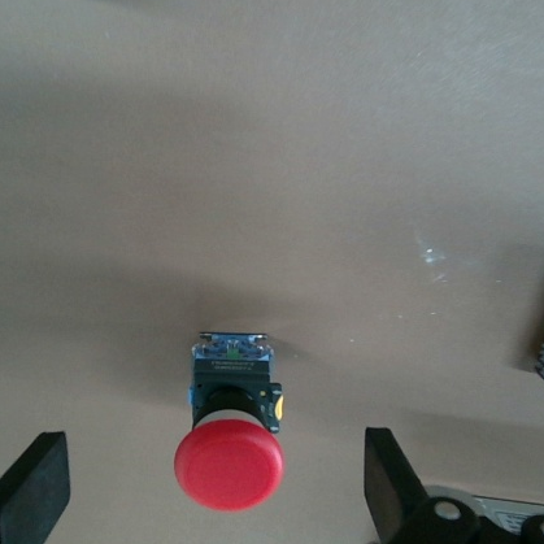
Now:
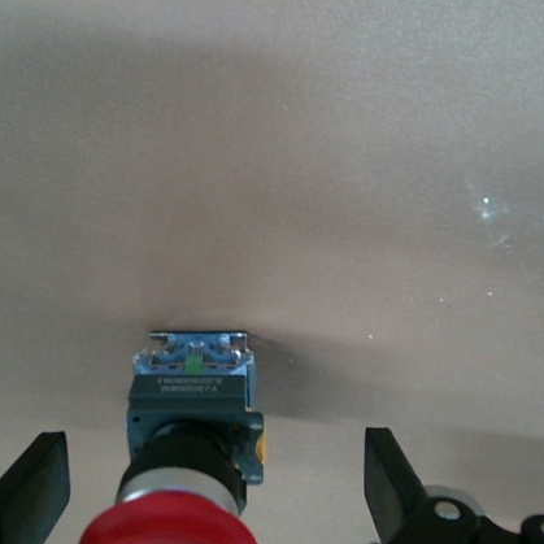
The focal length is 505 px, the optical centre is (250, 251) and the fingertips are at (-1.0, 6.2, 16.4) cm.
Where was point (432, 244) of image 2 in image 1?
[394, 278]
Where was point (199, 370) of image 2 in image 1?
[237, 357]
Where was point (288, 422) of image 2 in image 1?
[293, 402]
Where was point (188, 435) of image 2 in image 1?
[233, 395]
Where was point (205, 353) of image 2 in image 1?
[240, 347]
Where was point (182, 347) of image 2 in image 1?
[223, 343]
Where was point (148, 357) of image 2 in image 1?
[201, 349]
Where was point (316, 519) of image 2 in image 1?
[308, 479]
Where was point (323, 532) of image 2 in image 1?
[315, 487]
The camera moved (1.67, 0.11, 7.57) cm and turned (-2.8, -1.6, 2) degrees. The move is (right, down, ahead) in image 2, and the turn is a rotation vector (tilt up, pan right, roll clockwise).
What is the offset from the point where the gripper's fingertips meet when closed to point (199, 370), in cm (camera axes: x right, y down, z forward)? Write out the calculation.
Match in image 1: (237, 357)
Lens distortion: small
Corrected for the turn = (237, 357) rotated by (2.8, 1.6, -2) degrees = (254, 332)
Disparity in x = 254 - 199 = 55 px
Pixels from centre = 254 - 250 = 4 px
Depth = (focal length * move right - pixels from centre * move ahead) / disparity = (505 * 1.67 - 4 * 7.57) / 55 = (843.35 - 30.28) / 55 = 813.07 / 55 = 14.8 cm
Right of the camera = (x - centre x) * depth / focal length = (199 - 250) * 14.8 / 505 = -1.5 cm
Down from the camera = (y - centre y) * depth / focal length = (370 - 251) * 14.8 / 505 = 3.5 cm
Offset = (right, down, depth) - fingertips = (-1.5, 3.5, 14.8) - (-1.0, 6.2, 16.4) = (-0.5, -2.7, -1.6) cm
Between the fingers? no
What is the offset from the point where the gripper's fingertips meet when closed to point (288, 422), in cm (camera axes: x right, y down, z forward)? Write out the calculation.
Match in image 1: (293, 402)
Lens distortion: small
Corrected for the turn = (293, 402) rotated by (2.8, 1.6, -2) degrees = (311, 374)
Disparity in y = 374 - 422 = -48 px
Pixels from centre = 374 - 251 = 123 px
Depth = (focal length * move down - pixels from centre * move ahead) / disparity = (505 * 0.11 - 123 * 7.57) / (-48) = (55.55 - 931.11) / (-48) = -875.56 / (-48) = 18.2 cm
Right of the camera = (x - centre x) * depth / focal length = (288 - 250) * 18.2 / 505 = 1.4 cm
Down from the camera = (y - centre y) * depth / focal length = (422 - 251) * 18.2 / 505 = 6.2 cm
Offset = (right, down, depth) - fingertips = (1.4, 6.2, 18.2) - (-1.0, 6.2, 16.4) = (2.4, 0.0, 1.8) cm
Between the fingers? no
